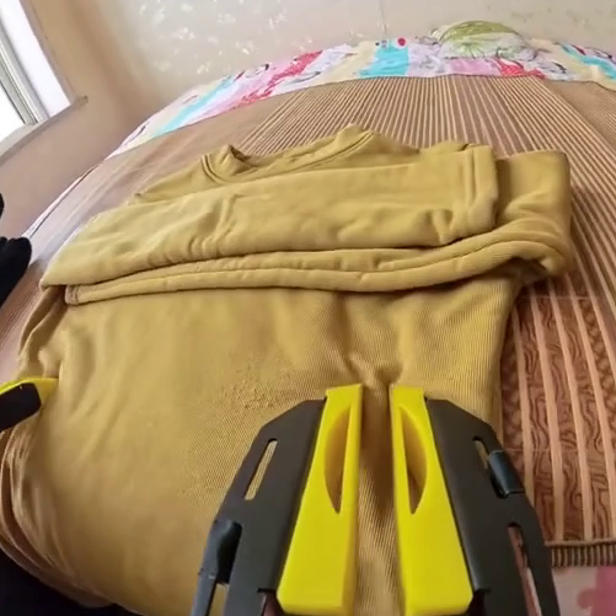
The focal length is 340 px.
[INFO] distance camera to the spot at pixel x=299, y=598: 5.0 cm.
[INFO] nearer item, the spot at pixel x=285, y=287 vs the spot at pixel x=207, y=237: The spot at pixel x=285, y=287.
[INFO] range to the spot at pixel x=205, y=396: 17.9 cm.
[INFO] further back: the spot at pixel x=518, y=277 or the spot at pixel x=155, y=292: The spot at pixel x=155, y=292.
[INFO] range to the spot at pixel x=599, y=159: 26.3 cm.
[INFO] the spot at pixel x=205, y=396 ↔ the spot at pixel x=599, y=159 distance: 40.8 cm.
[INFO] the spot at pixel x=155, y=292 distance from the spot at pixel x=207, y=237: 5.9 cm.
[INFO] d(the spot at pixel x=285, y=287, the spot at pixel x=518, y=277): 13.6 cm.
